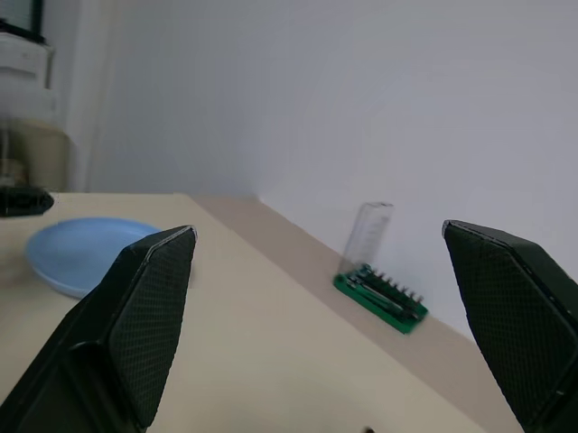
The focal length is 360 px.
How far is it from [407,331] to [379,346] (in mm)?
81

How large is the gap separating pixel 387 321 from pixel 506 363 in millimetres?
523

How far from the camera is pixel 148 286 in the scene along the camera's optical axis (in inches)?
2.77

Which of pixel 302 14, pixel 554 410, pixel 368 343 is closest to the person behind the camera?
pixel 554 410

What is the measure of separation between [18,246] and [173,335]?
1.520 feet

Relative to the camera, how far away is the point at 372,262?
713mm

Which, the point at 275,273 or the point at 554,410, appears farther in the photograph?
the point at 275,273

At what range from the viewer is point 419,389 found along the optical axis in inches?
17.16

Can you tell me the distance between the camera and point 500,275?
0.07 meters

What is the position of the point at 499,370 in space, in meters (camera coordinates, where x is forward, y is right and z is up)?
(0.076, 0.046, -0.033)

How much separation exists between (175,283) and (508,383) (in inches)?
2.96

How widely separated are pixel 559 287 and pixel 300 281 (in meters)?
0.54

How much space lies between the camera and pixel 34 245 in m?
0.42

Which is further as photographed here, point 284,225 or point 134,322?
point 284,225

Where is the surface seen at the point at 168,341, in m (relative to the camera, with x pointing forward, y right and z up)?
(0.079, -0.026, -0.028)

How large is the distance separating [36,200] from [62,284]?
0.323ft

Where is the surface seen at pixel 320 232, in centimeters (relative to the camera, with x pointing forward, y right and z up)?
(78.4, 7.7, -3.4)

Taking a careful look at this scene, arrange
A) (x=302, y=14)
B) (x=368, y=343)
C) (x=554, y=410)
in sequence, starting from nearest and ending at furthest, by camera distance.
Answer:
(x=554, y=410)
(x=368, y=343)
(x=302, y=14)

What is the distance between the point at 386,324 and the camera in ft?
1.84

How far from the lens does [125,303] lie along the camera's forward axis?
0.06m

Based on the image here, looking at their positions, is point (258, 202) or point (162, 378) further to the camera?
point (258, 202)

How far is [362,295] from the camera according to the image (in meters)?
0.60

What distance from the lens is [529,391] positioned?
0.07 meters
